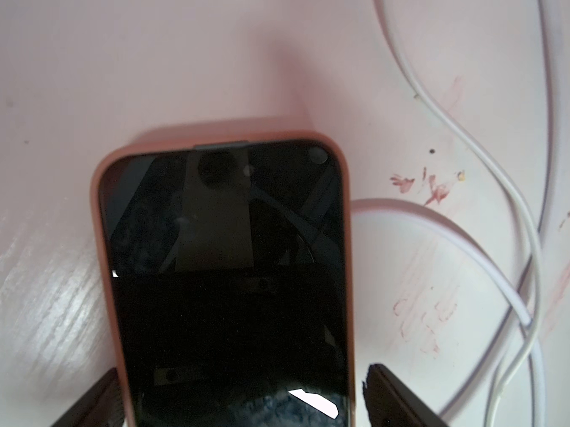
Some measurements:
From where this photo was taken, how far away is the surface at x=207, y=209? 80 mm
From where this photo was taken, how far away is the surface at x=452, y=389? 132 mm
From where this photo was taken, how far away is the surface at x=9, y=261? 75 mm
